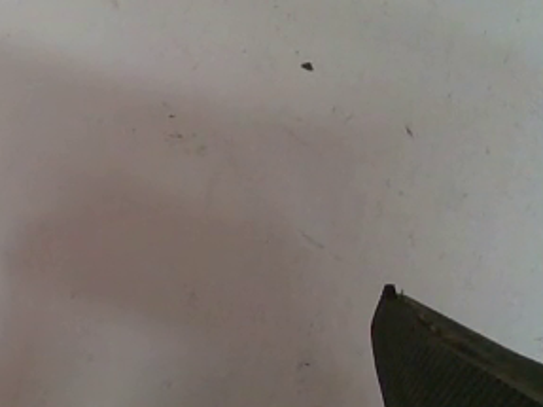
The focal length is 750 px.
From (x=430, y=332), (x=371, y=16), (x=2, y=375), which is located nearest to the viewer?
(x=430, y=332)

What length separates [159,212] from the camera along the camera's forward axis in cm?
19.9

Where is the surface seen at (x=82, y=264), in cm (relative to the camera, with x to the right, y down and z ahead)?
(-5.0, 1.6, 19.2)

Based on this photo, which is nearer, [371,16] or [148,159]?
[148,159]

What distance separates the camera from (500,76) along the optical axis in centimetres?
22.2

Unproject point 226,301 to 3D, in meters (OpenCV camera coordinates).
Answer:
(-0.012, 0.025, 0.192)

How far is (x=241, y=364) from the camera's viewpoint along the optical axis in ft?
0.610

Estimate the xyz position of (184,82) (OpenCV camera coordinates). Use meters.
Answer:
(-0.025, -0.035, 0.214)

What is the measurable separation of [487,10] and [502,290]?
8.4 cm

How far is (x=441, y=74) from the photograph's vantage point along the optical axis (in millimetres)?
221

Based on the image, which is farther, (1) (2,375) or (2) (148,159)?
(2) (148,159)

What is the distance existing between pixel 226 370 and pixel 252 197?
47mm

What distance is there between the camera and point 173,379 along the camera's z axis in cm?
18.3

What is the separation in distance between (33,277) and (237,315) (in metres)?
0.055

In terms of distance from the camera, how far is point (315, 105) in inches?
8.44

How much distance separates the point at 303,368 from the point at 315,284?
0.022 meters

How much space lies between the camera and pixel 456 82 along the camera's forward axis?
8.68 inches

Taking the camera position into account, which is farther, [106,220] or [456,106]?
[456,106]

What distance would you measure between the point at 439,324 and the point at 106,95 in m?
0.124

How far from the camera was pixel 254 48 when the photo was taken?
0.721 ft

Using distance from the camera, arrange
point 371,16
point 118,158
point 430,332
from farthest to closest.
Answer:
point 371,16
point 118,158
point 430,332

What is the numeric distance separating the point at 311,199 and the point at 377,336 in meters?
0.064

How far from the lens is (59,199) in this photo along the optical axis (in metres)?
0.198
